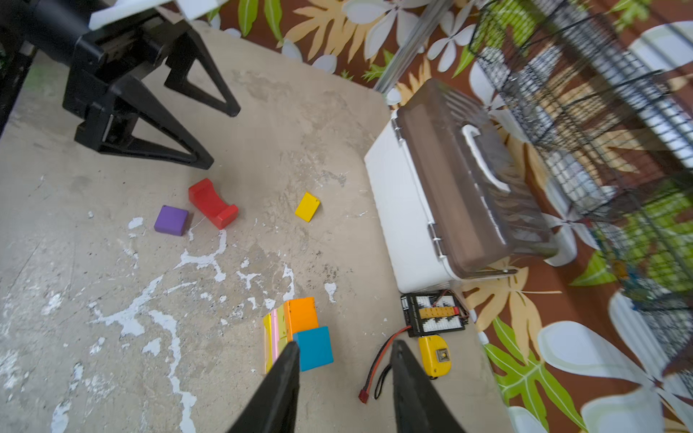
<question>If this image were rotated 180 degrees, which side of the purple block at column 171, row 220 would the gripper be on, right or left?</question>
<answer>left</answer>
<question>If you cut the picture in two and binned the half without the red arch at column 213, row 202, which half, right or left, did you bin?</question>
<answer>right</answer>
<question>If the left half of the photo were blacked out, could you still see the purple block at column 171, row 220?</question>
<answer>no</answer>
